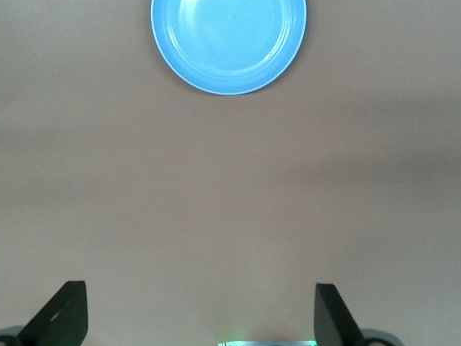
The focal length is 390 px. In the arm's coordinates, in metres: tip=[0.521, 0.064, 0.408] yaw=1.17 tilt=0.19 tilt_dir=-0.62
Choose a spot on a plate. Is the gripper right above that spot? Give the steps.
Plate: pixel (229, 6)
Spot straight below the gripper: (231, 107)
Gap right in the picture: about -0.001 m
Gap up in the picture: about 0.134 m
Picture right, in the arm's axes = (cos(yaw), sin(yaw)) = (cos(1.17), sin(1.17)) = (0.390, 0.921)
Picture up, in the arm's axes = (-sin(yaw), cos(yaw)) = (-0.921, 0.390)
Move = gap right * picture right + gap up * picture up = -0.001 * (0.390, 0.921) + 0.134 * (-0.921, 0.390) = (-0.124, 0.051) m
Target = tip + move = (0.521, 0.064) + (-0.124, 0.051) = (0.397, 0.115) m
Distance to move = sqrt((-0.124)^2 + 0.051^2) = 0.134 m
Lined up (within 0.02 m)? 0.134 >= 0.02, so no
